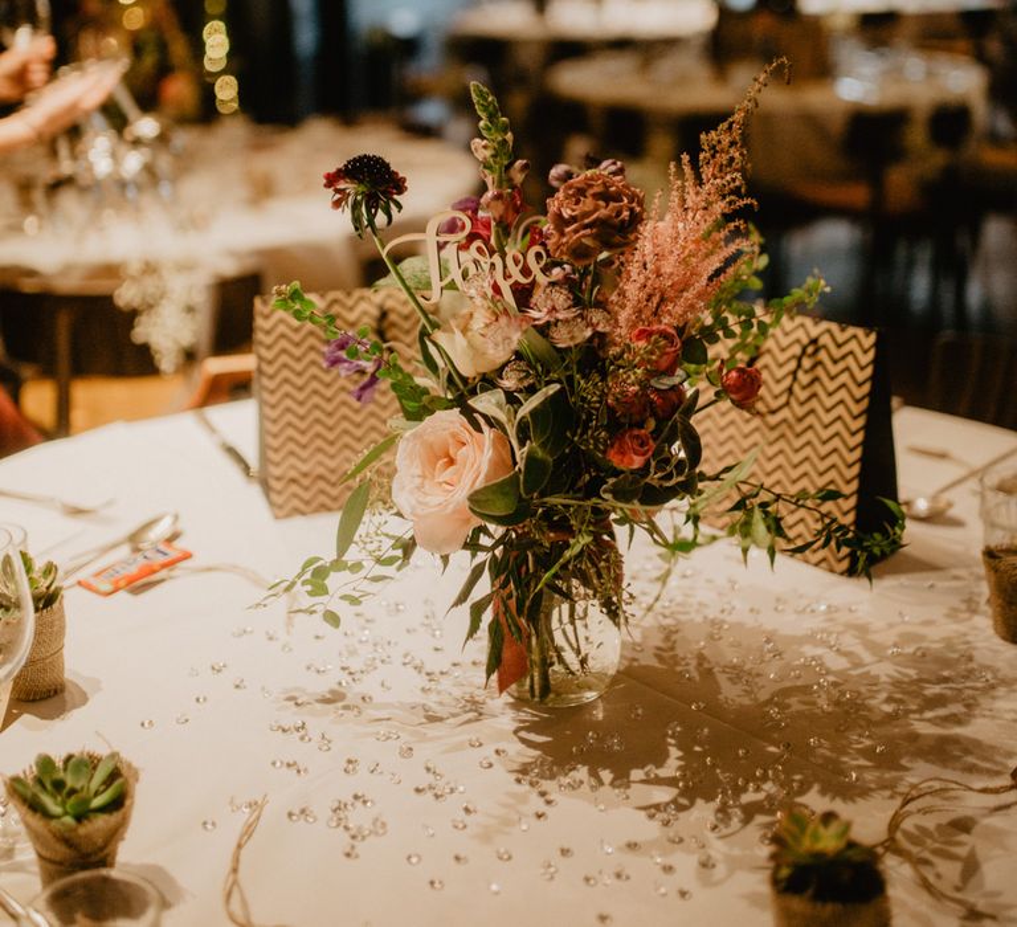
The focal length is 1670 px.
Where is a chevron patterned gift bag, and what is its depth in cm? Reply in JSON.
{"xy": [816, 427], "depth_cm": 124.6}
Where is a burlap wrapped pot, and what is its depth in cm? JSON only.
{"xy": [44, 657], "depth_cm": 107.1}
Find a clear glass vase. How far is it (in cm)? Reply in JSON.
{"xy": [568, 653], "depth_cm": 108.2}
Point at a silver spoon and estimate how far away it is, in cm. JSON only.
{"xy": [130, 538], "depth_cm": 129.4}
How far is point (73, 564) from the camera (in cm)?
126.3
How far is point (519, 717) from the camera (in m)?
1.072
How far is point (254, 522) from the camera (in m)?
1.328
